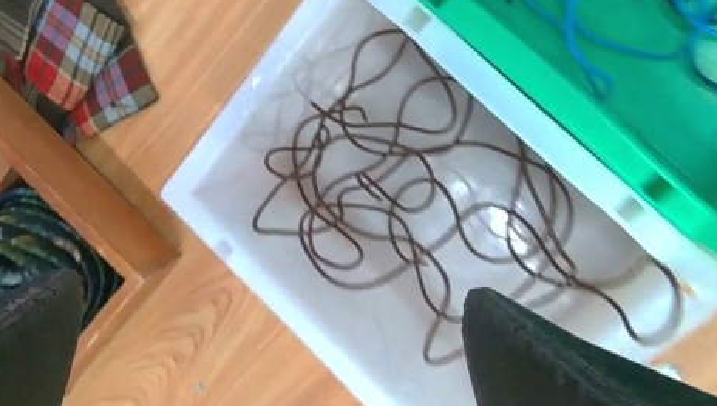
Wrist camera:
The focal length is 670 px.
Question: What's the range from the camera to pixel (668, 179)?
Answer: 0.209 m

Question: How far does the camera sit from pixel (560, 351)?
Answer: 0.106 m

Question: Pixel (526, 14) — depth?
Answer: 0.281 m

